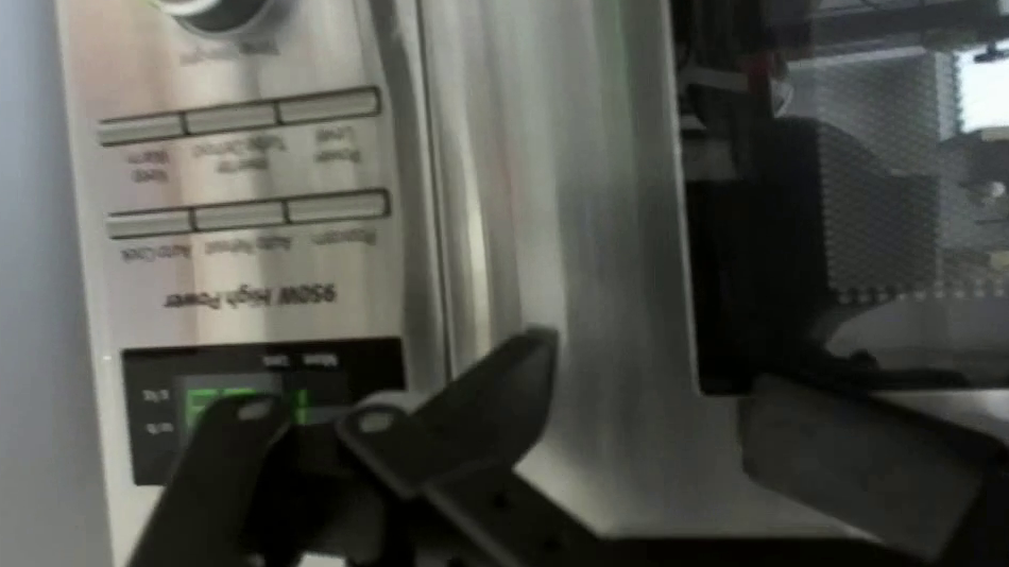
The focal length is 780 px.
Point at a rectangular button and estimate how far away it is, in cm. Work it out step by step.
Pixel: (352, 104)
Edge pixels: (279, 113), (378, 100)
Apparent span = √((378 − 279)² + (113 − 100)²) = 100 px
Actual span ≈ 2.2 cm
Depth = focal length × actual span ÷ apparent span = 780 × 2.2 ÷ 100 = 17.2 cm
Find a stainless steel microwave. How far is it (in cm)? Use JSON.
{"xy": [715, 122], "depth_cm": 14.3}
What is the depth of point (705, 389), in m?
0.15
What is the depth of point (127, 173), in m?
0.17
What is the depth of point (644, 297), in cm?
14.7
